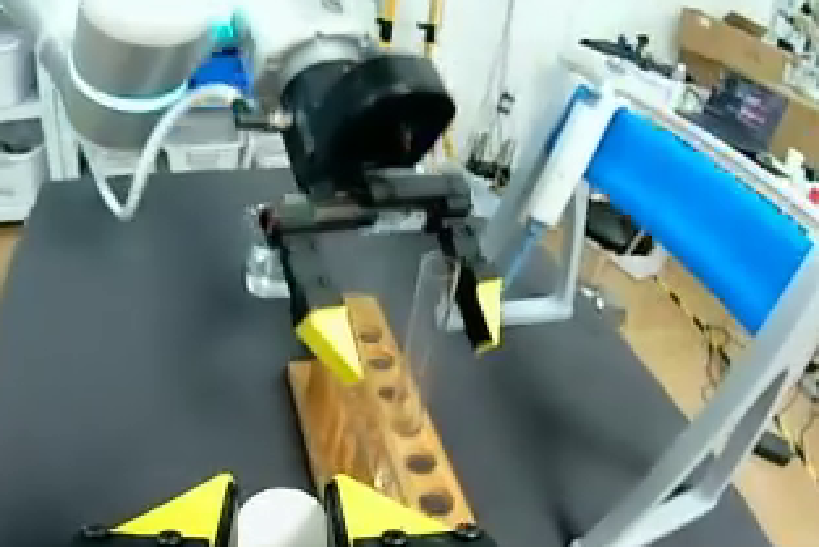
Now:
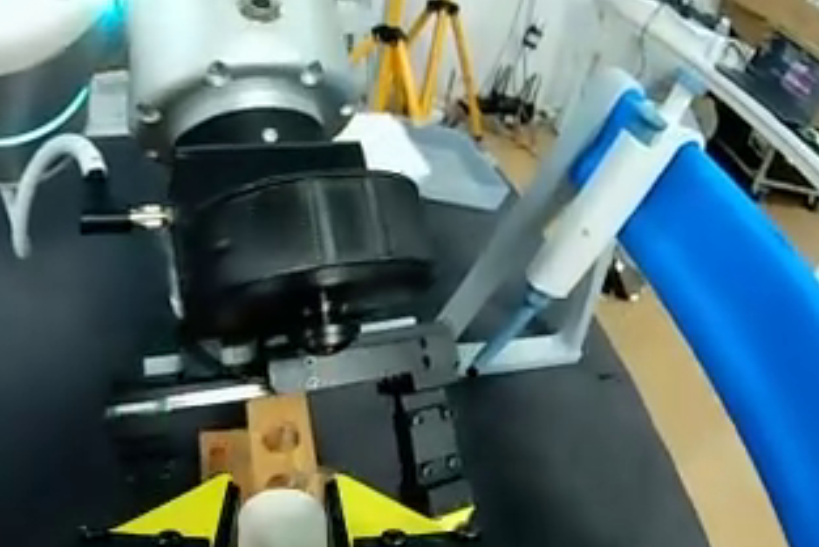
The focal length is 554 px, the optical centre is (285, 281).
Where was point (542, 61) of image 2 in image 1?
[516, 126]
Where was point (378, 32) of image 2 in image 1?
hidden
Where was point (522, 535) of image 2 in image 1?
[547, 431]
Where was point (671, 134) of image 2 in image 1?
[606, 104]
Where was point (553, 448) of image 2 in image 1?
[560, 374]
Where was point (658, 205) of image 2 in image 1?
[605, 152]
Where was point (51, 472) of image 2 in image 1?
[161, 404]
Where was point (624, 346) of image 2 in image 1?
hidden
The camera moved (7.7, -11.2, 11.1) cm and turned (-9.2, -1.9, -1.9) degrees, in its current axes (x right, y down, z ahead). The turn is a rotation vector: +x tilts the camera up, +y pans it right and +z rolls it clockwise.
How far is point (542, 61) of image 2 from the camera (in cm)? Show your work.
Match in image 1: (516, 126)
Lens distortion: too large to triangulate
Depth by eye: about 240.1 cm
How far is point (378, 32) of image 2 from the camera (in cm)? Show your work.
Match in image 1: hidden, so can't triangulate
Depth by eye: about 162.6 cm
